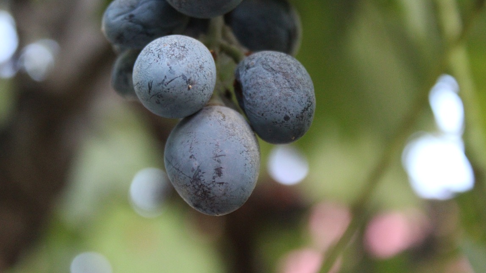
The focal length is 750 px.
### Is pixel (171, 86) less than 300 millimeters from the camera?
yes

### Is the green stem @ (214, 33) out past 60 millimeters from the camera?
yes

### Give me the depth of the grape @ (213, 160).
approximately 13.0 centimeters

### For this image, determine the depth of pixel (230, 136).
approximately 13.1 centimeters

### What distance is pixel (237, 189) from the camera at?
approximately 13.0 centimeters

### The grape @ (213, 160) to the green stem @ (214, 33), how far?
approximately 3.1 centimeters

